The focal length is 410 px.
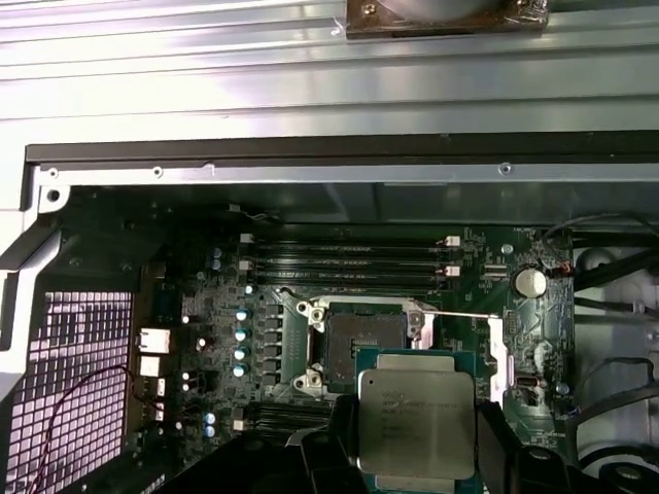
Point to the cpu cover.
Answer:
(498, 385)

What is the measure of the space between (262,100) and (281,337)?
7.82 inches

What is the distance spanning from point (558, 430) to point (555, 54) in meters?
0.276

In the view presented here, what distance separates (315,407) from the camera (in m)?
0.297

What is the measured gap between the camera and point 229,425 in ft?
1.002

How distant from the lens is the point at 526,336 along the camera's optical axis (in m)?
0.280

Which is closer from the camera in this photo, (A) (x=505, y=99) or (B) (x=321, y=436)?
(B) (x=321, y=436)

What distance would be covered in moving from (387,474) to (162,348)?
0.677 feet

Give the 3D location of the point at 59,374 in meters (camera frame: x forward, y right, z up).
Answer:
(0.224, -0.149, -0.066)

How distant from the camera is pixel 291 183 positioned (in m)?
0.162

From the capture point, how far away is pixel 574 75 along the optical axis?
30.6cm

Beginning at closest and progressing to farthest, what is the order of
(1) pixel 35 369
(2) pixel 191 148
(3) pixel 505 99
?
(2) pixel 191 148, (1) pixel 35 369, (3) pixel 505 99

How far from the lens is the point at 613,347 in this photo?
11.18 inches

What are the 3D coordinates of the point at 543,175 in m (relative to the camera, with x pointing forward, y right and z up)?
(0.144, 0.077, 0.028)

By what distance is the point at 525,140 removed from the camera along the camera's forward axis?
145 millimetres

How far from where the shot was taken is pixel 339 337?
11.65 inches

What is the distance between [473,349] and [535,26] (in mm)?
251

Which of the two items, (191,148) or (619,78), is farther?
(619,78)
